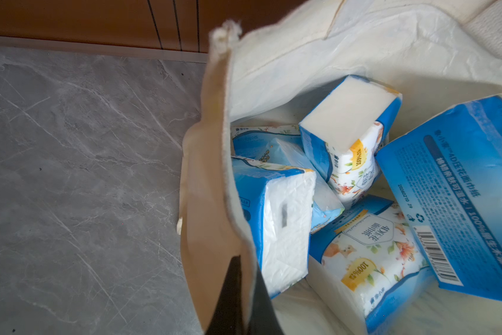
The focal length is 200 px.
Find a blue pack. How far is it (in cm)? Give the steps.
Position in the image: (458, 168)
Opposite edges: (455, 106), (455, 290)
Apparent size = 290 − 106 = 184 px
Actual size ≈ 15.7 cm
Distance = focal length × actual size / apparent size = 200 × 15.7 / 184 = 17.1 cm
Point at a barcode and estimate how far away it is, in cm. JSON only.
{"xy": [442, 267], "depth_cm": 18.7}
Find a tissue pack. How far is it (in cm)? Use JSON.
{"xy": [275, 188], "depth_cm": 13.5}
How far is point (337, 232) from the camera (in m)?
0.225
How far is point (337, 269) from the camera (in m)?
0.196
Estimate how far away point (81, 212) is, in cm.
30.4
